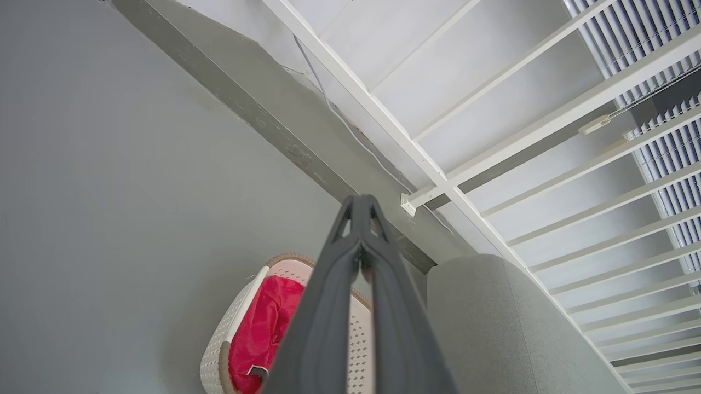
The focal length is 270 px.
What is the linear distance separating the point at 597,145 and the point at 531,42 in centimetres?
42.7

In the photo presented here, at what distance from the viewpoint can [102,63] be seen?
0.497 meters

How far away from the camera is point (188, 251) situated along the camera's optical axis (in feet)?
1.492

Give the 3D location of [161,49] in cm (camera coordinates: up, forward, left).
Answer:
(32.8, 61.1, 44.1)

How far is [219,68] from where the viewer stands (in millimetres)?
624

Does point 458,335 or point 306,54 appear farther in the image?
point 306,54

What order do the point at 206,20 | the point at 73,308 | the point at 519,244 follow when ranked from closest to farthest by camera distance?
1. the point at 73,308
2. the point at 206,20
3. the point at 519,244

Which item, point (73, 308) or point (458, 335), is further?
point (458, 335)

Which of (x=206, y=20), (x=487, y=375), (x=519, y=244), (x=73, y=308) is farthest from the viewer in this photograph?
(x=519, y=244)

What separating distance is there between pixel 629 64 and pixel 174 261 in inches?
43.22

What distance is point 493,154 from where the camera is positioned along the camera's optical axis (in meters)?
0.778

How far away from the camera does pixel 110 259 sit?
374 mm

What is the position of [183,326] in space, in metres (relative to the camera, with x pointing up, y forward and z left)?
(-0.210, 0.398, 0.252)

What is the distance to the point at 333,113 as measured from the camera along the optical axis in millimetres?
910

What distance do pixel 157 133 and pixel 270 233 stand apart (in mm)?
298

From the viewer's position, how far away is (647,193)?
773 millimetres

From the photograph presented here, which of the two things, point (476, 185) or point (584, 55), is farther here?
point (476, 185)

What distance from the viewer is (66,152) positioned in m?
0.393

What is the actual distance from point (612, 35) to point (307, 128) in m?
0.791

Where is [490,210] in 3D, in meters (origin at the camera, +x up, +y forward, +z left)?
(-0.077, 0.919, -0.489)

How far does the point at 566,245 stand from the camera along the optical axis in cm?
101.5

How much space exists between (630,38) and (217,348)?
1.041 metres

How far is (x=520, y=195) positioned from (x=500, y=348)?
54.3 centimetres
